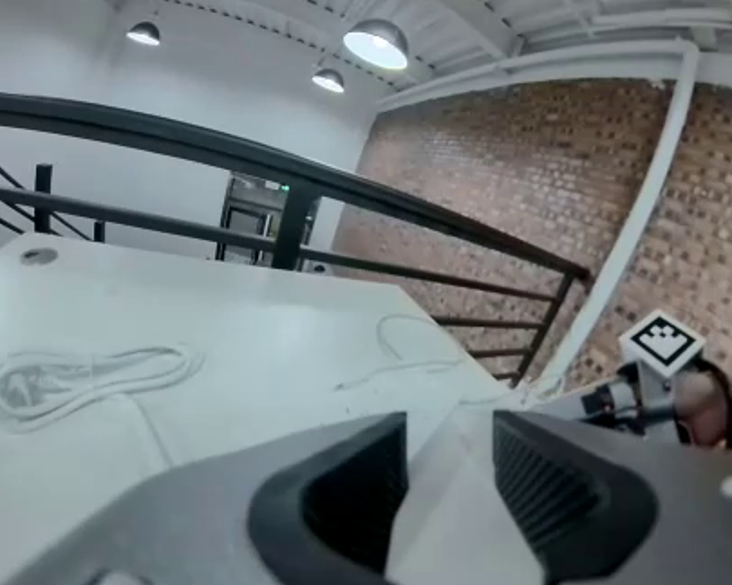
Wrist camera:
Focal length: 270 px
Is the spot at pixel column 203, row 251 set back farther from the camera than the spot at pixel column 429, row 136?
1: Yes
2: No
1: Yes
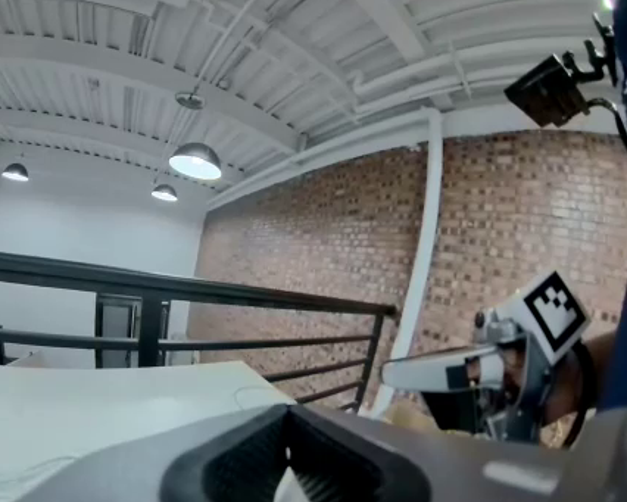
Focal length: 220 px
Is the spot at pixel column 393, row 415 set back farther from the camera than the spot at pixel column 312, row 196?
1: Yes
2: No
2: No
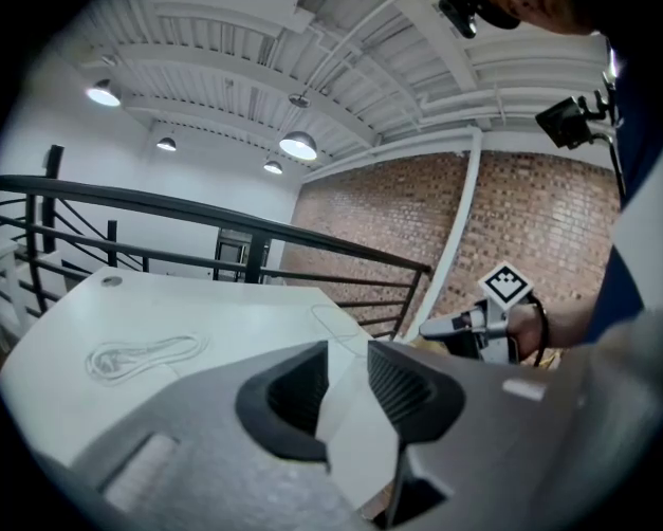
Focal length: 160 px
Is the spot at pixel column 450, row 215 set back farther from the camera than the spot at pixel column 292, row 157?
1: No
2: Yes
1: No
